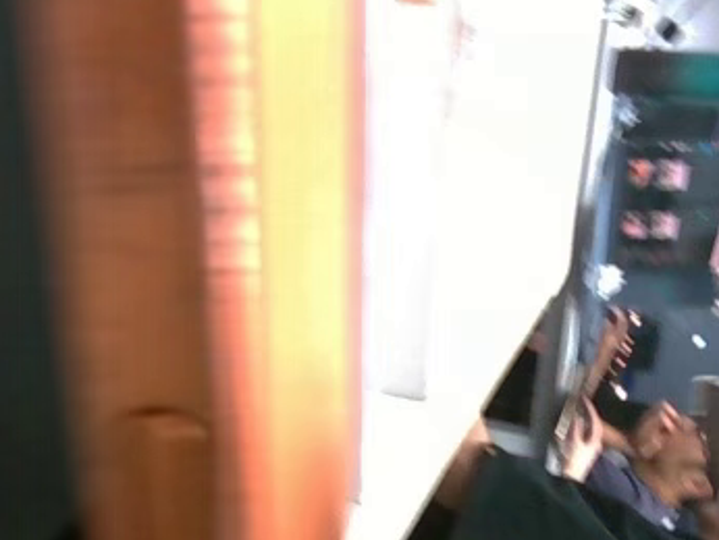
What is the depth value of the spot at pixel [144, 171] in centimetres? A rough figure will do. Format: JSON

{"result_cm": 6}

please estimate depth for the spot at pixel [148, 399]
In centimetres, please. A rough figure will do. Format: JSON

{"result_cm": 6}

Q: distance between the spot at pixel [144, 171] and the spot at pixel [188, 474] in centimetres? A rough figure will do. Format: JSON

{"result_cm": 2}

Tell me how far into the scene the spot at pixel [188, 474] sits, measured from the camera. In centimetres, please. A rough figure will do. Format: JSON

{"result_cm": 6}

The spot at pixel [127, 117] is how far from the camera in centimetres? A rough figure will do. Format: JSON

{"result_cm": 6}

